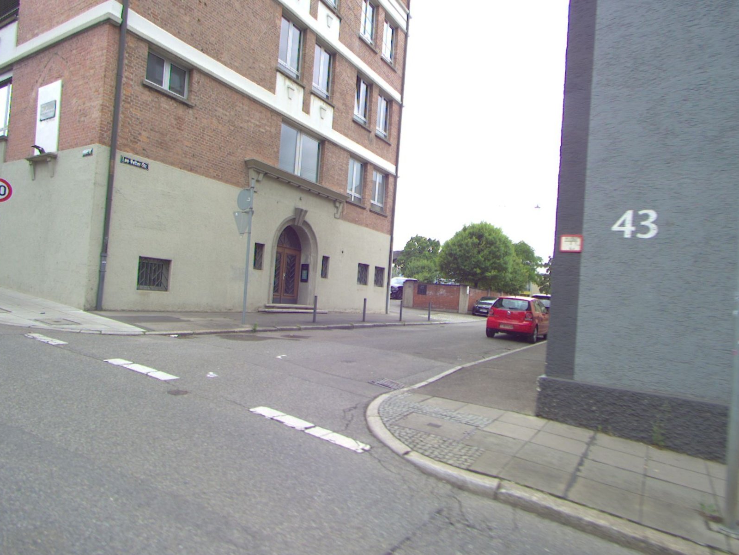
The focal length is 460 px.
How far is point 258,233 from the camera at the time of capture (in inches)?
636

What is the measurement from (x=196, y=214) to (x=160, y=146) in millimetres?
2074

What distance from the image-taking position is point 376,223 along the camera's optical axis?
2277 centimetres

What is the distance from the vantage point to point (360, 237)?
21.5 meters

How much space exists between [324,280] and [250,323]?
659 cm

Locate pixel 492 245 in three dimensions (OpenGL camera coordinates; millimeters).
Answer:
(10018, 2488, -37098)

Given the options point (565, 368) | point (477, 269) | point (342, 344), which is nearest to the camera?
point (565, 368)

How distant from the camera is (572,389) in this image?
17.3 feet

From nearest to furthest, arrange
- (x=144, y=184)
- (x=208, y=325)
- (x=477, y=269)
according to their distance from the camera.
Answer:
(x=208, y=325) → (x=144, y=184) → (x=477, y=269)

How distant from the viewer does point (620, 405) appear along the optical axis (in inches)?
196

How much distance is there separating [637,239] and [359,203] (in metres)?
17.6

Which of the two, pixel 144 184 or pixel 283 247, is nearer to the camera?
pixel 144 184

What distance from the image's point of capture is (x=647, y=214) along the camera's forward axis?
5074mm

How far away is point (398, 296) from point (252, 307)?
21980 millimetres

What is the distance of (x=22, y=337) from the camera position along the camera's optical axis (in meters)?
7.82

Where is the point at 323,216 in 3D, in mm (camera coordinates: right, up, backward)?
(-1923, 2449, -19094)

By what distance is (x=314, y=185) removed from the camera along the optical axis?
59.4 ft

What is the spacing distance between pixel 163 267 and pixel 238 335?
380cm

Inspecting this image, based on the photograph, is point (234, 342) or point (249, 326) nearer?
point (234, 342)

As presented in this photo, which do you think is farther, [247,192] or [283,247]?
[283,247]

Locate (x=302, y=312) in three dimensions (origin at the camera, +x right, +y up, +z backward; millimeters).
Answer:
(-2578, -1305, -17648)

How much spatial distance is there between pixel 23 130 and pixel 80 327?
27.4ft

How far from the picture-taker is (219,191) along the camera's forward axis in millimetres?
14680
